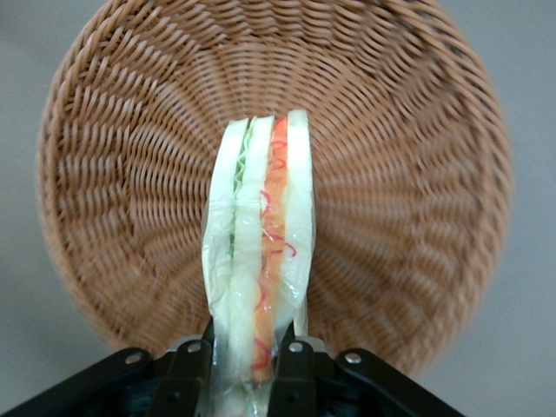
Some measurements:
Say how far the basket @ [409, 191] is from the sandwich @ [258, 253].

5.3 inches

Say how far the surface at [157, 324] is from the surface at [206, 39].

8.2 inches

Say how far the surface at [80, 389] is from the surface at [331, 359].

3.1 inches

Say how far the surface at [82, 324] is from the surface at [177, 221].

5.4 inches

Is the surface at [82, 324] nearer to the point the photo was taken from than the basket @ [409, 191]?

no

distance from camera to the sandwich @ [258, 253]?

5.7 inches

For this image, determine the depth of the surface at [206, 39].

9.0 inches

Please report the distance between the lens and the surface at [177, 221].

10.1 inches

